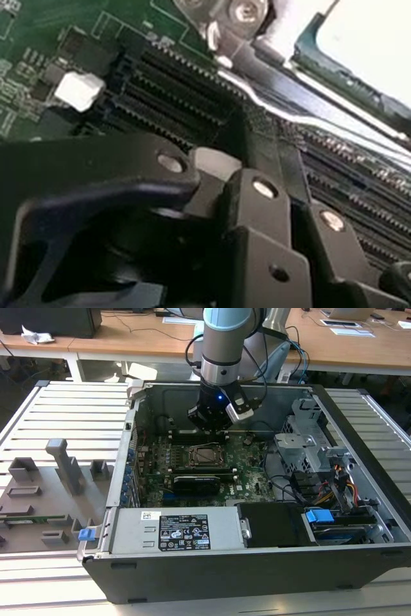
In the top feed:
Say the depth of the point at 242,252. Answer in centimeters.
That's 9.2 centimeters.
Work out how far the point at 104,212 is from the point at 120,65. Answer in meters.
It's about 0.051 meters.
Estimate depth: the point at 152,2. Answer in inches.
Roughly 5.9 inches.
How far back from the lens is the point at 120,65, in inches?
5.7 inches or so.
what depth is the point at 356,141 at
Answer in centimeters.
It's roughly 16.6 centimeters from the lens.
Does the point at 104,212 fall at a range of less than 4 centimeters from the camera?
No.
